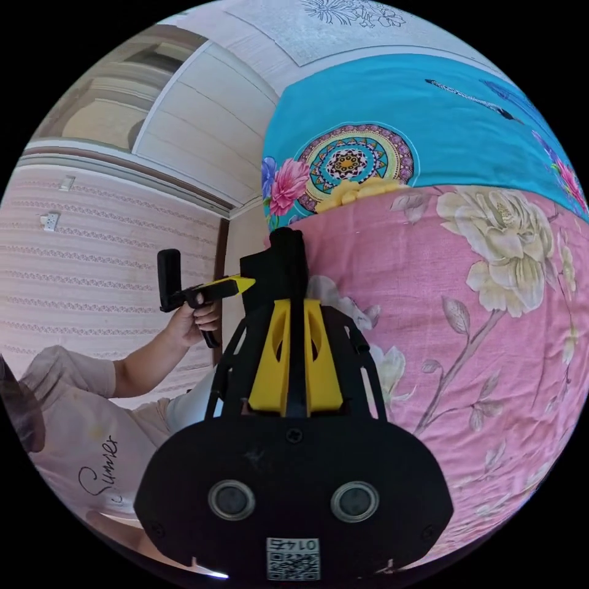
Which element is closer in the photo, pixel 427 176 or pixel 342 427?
pixel 342 427

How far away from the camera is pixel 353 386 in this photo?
64 millimetres

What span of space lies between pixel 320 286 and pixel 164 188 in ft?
4.816

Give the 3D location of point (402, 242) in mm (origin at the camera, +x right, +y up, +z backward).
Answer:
(121, 66, -166)

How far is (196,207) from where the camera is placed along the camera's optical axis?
1.172 metres

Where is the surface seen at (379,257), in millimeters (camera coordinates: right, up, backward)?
(96, 50, -182)

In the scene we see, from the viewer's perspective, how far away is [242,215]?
1347 mm

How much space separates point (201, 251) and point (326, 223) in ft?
4.448

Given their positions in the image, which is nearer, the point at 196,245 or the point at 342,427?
the point at 342,427

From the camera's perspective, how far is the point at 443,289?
0.140 m

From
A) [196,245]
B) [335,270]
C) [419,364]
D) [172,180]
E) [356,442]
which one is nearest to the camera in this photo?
[356,442]

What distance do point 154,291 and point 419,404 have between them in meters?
1.393

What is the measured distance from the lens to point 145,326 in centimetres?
89.7

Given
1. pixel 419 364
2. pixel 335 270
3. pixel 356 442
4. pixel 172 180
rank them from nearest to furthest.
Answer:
1. pixel 356 442
2. pixel 419 364
3. pixel 335 270
4. pixel 172 180

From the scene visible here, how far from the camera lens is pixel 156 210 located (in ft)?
2.967

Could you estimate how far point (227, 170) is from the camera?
2.947 feet

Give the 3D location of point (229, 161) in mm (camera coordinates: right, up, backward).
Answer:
(-409, 864, -812)

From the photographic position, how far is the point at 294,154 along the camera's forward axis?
276 millimetres

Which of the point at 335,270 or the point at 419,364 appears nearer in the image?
the point at 419,364

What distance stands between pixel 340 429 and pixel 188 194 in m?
1.609

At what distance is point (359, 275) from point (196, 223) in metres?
1.473

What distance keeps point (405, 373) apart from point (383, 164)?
0.915 feet

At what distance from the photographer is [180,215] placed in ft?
3.528
